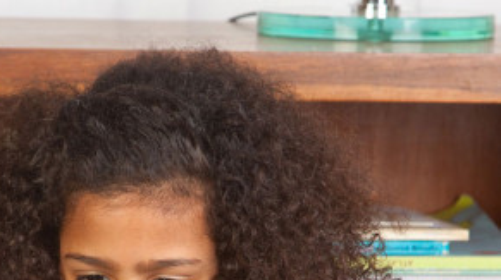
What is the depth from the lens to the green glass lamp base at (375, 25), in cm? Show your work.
Edge pixels: (256, 25), (495, 30)
Physical size across the view ≈ 17.5 cm
Size in pixels = √((495 - 256)² + (30 - 25)²) = 239 px
Focal length ≈ 2360 px
Depth = focal length × physical size / size in pixels = 2360 × 17.5 / 239 = 172.8 cm
